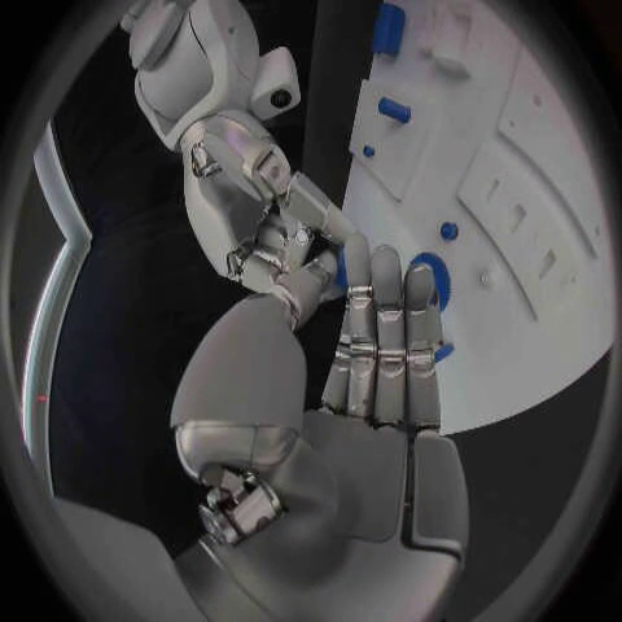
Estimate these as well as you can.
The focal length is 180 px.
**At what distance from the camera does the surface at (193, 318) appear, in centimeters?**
Close to 61.2 centimeters.

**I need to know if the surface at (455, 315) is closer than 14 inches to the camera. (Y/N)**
Y

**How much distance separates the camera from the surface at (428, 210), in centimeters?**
Depth: 16.2 centimeters.

